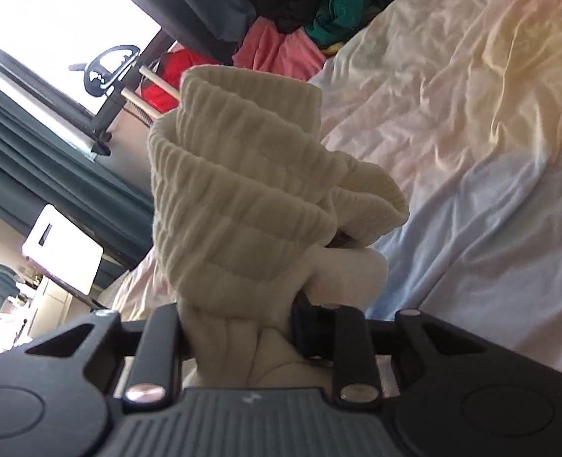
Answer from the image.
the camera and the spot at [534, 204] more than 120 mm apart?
Yes
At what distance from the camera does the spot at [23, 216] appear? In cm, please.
Somewhere near 183.1 cm.
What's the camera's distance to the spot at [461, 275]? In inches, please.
11.9 in or so.
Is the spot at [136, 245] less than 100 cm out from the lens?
No
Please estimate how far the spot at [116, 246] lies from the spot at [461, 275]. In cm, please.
About 202.7 cm, straight-line.
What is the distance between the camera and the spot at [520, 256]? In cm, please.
Around 26.7 cm.
